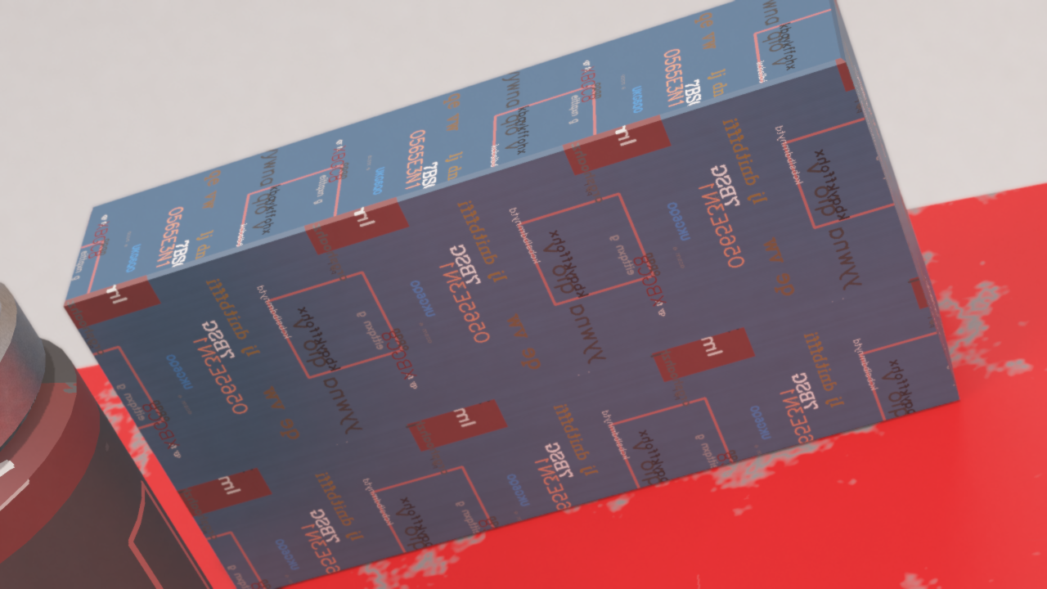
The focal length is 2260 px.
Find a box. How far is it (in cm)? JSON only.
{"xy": [519, 294], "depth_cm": 47.6}
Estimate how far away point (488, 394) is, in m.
0.492
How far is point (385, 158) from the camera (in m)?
0.477
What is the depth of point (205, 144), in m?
2.084
